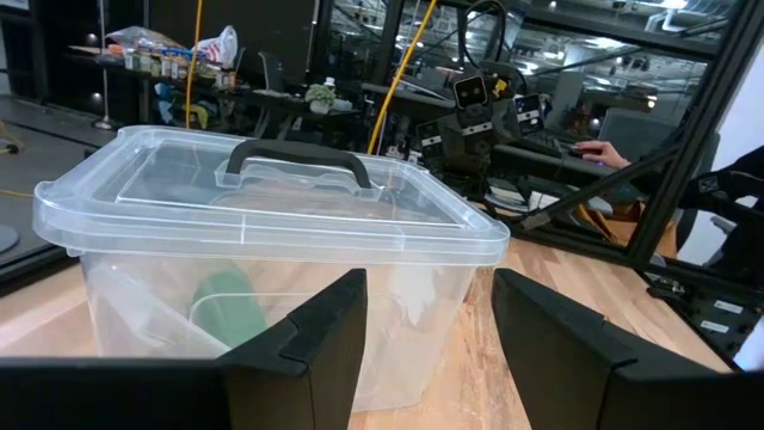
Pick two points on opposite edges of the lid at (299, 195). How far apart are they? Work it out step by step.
True size ≈ 24.6 cm
Edges: (37, 186), (467, 202)
Apparent size = √((467 − 37)² + (202 − 186)²) = 430 px
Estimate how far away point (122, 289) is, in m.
0.19
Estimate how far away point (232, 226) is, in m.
0.19
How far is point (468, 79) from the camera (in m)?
0.56
